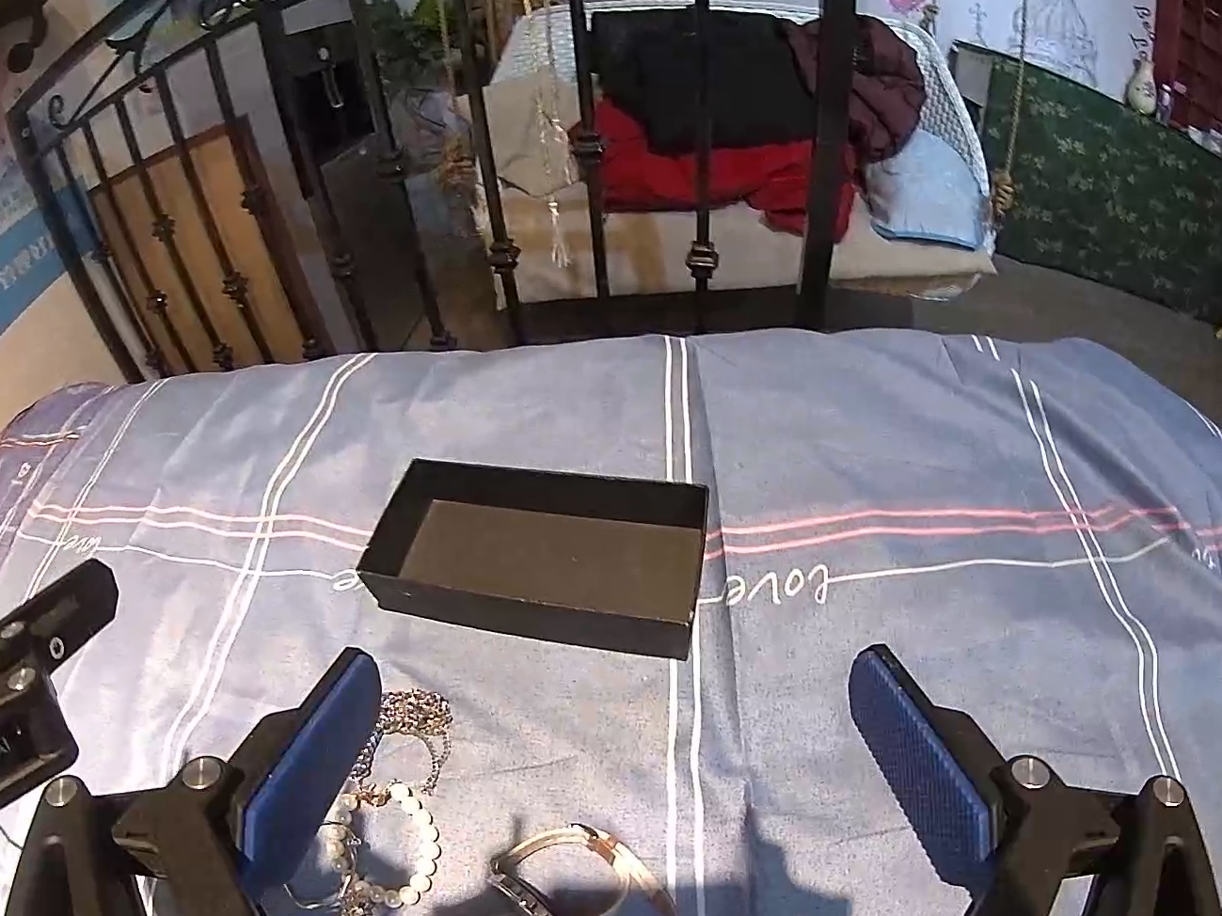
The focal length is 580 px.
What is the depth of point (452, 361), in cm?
50.0
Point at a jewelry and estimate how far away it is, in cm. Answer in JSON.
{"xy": [525, 896], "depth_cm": 19.7}
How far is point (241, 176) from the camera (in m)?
0.563
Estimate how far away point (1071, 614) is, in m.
0.279
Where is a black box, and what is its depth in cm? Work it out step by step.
Pixel: (593, 560)
Edges: (375, 528), (700, 573)
Size in the image = √((700 - 375)² + (573 - 528)²) = 328 px
Physical size ≈ 20.7 cm
Depth = focal length × physical size / size in the image = 580 × 20.7 / 328 = 36.6 cm
